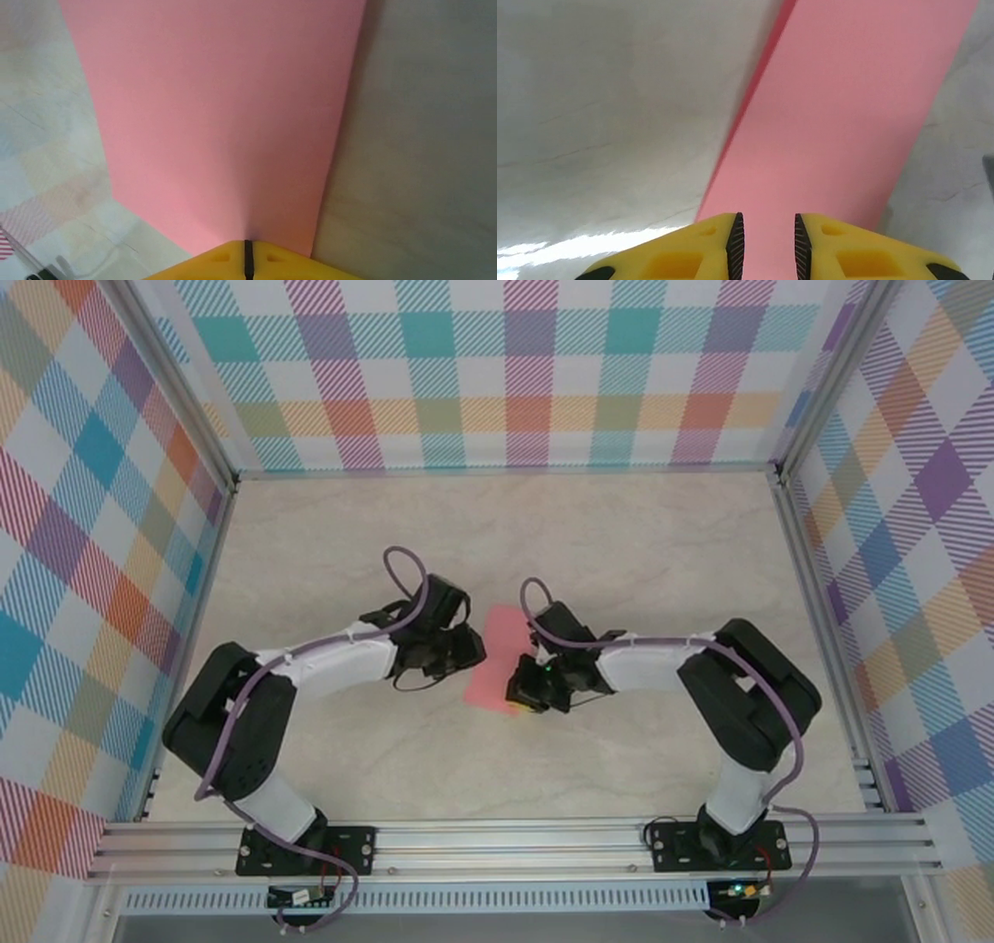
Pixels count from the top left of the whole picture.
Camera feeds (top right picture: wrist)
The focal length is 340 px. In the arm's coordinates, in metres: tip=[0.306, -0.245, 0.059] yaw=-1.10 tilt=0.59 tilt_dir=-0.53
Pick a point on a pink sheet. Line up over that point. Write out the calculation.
Pink sheet: pixel (855, 67)
Where the gripper would land: (713, 181)
Gap right in the image ≈ 0.067 m
Gap up in the image ≈ 0.042 m
Image right, in the arm's axes = (cos(yaw), sin(yaw)) = (cos(-1.10), sin(-1.10)) = (0.454, -0.891)
Image up, in the arm's axes = (-sin(yaw), cos(yaw)) = (0.891, 0.454)
Move = gap right × image right + gap up × image up = 0.067 × (0.454, -0.891) + 0.042 × (0.891, 0.454) = (0.068, -0.041) m
Target = tip + move = (0.306, -0.245) + (0.068, -0.041) = (0.374, -0.286) m
Length of the move = √(0.068² + (-0.041)²) = 0.079 m
Lined up before the move (within 0.02 m)? 0.079 ≥ 0.02, so no
